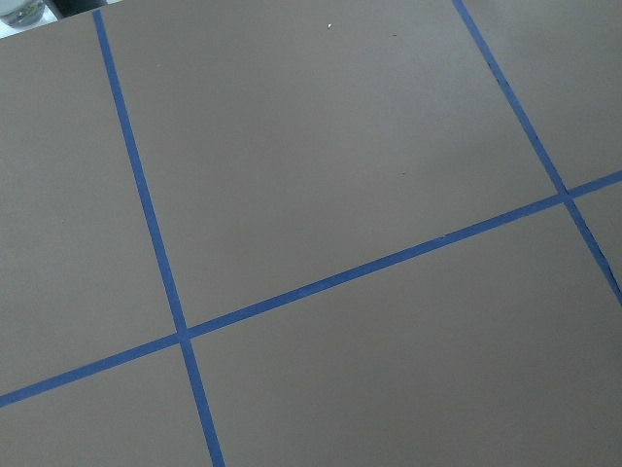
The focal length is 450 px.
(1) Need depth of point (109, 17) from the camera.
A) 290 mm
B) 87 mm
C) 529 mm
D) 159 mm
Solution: C
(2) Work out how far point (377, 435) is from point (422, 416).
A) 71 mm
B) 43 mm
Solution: B
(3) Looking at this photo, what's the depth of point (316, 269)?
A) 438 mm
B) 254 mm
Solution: A
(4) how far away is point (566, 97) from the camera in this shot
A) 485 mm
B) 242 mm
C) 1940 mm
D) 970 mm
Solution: A
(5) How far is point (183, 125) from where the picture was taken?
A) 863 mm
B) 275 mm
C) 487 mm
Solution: C
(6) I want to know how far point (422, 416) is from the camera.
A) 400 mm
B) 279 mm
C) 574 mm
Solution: A
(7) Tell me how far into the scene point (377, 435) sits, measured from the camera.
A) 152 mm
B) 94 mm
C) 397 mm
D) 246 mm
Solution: C
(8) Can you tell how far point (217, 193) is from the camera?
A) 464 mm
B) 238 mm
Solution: A
